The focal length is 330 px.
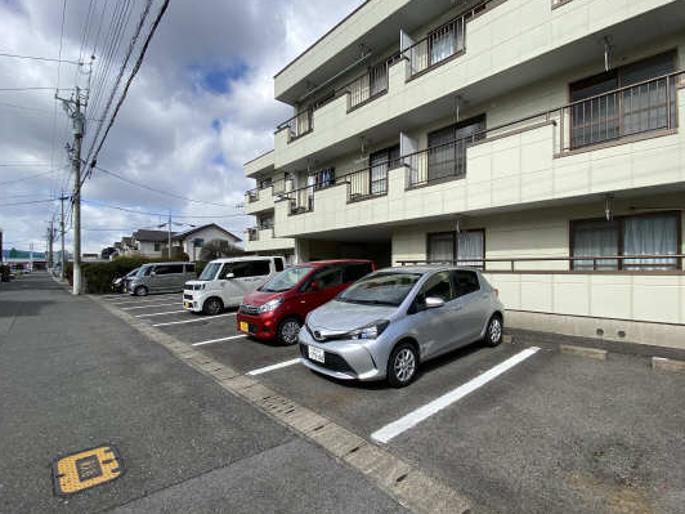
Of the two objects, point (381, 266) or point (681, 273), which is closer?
point (681, 273)

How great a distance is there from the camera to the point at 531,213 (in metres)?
7.53

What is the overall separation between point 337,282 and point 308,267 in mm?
735

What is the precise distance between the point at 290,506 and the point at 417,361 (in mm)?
2535

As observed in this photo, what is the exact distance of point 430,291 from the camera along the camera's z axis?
4.68 meters

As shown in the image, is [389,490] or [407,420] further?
[407,420]

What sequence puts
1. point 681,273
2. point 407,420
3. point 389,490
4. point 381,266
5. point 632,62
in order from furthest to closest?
point 381,266
point 632,62
point 681,273
point 407,420
point 389,490

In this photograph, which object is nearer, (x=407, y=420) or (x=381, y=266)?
(x=407, y=420)

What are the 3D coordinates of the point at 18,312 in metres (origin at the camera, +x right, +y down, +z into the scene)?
(-10.42, 1.82, 10.61)

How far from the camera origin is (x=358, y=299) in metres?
4.99

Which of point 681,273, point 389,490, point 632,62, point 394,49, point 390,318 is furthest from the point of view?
point 394,49

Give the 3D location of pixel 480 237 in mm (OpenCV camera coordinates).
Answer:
(3586, -475, 8431)

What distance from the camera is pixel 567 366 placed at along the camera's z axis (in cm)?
466

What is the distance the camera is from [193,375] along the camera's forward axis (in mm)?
4686

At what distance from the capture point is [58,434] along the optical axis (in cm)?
304

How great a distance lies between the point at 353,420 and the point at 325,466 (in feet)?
2.48

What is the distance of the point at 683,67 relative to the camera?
5.79m

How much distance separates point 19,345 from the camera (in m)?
6.28

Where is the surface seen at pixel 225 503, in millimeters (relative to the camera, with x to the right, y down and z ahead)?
(-783, 1664, 2140)

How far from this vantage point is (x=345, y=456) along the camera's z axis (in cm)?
264

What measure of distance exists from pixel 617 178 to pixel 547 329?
294cm

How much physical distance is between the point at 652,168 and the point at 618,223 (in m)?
1.45

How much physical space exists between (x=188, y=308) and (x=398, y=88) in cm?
892
